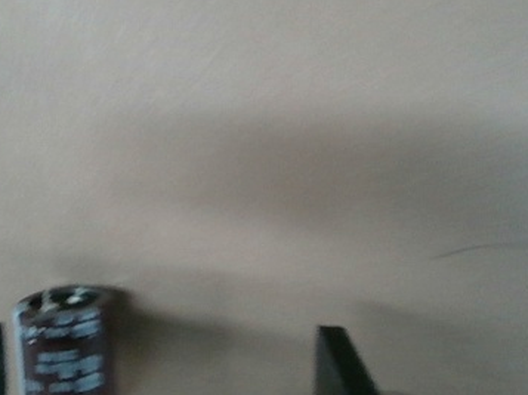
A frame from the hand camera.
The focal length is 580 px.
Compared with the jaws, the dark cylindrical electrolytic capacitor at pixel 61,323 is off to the left.
